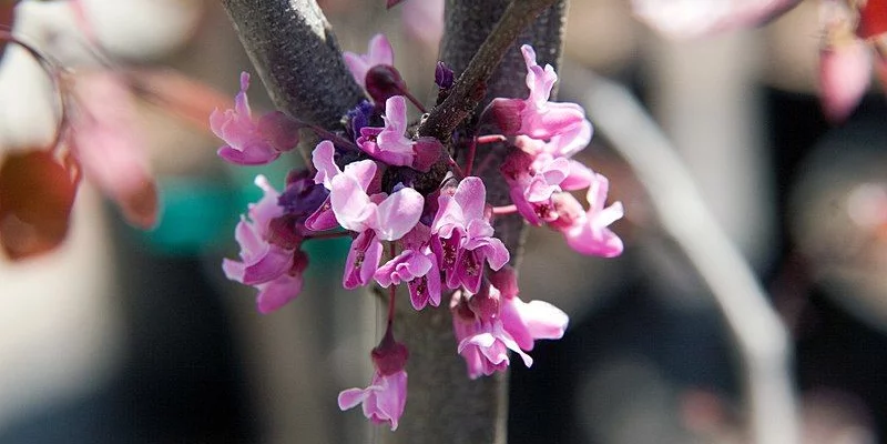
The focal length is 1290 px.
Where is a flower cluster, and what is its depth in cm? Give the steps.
Pixel: (420, 212)
Edges: (254, 205), (620, 242)
Size in pixels = sqrt((620 - 254)^2 + (242 - 205)^2) = 368 px
Physical size ≈ 5.2 cm
Distance from the camera = focal length * physical size / size in pixels = 1290 * 5.2 / 368 = 18.2 cm
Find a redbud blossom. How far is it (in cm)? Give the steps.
Pixel: (252, 132)
Edges: (210, 114), (293, 148)
Size in pixels = sqrt((293 - 210)^2 + (148 - 114)^2) = 90 px
Physical size ≈ 1.3 cm
Distance from the camera = focal length * physical size / size in pixels = 1290 * 1.3 / 90 = 18.6 cm
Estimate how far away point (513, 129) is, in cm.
18.2
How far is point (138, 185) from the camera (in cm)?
27.1
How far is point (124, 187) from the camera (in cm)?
27.0
